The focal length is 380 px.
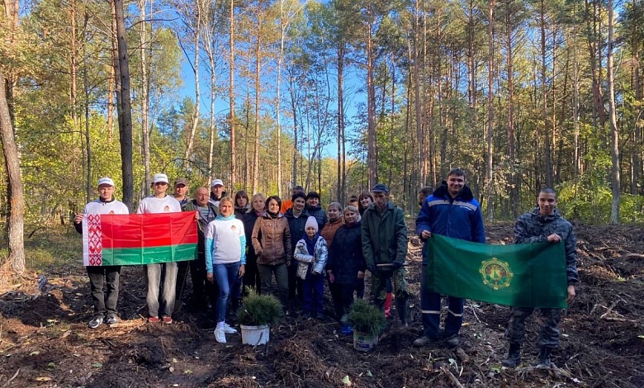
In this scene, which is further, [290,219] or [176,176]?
[176,176]

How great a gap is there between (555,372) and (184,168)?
58.5ft

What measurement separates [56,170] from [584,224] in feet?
63.5

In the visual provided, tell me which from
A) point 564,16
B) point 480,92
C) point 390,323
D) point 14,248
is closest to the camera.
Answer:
point 390,323

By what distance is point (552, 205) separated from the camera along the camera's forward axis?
404cm

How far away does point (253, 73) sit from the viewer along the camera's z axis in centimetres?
2452

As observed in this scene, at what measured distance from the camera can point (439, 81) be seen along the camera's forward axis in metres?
26.9

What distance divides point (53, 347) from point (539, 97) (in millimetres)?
32247

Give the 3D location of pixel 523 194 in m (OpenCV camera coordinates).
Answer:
(18.20, 0.04, 34.50)

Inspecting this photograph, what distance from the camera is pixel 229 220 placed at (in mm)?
5316

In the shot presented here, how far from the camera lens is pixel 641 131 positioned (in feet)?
80.3

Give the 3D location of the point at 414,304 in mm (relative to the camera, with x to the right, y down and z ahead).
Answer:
(1599, 1914, 6617)

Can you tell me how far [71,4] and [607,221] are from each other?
22.4 m

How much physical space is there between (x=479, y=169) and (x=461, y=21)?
995cm

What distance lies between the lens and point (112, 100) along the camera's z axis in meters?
21.1

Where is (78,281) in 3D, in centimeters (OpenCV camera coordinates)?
(-484, 173, 758)

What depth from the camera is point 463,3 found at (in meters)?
23.6

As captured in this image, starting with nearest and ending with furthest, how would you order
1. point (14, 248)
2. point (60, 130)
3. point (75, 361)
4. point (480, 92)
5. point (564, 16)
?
1. point (75, 361)
2. point (14, 248)
3. point (60, 130)
4. point (564, 16)
5. point (480, 92)

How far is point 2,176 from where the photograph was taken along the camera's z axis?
1114cm

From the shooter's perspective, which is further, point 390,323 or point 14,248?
point 14,248

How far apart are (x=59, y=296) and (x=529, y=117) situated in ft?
98.1

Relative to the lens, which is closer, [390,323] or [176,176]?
[390,323]

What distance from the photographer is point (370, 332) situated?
4727mm
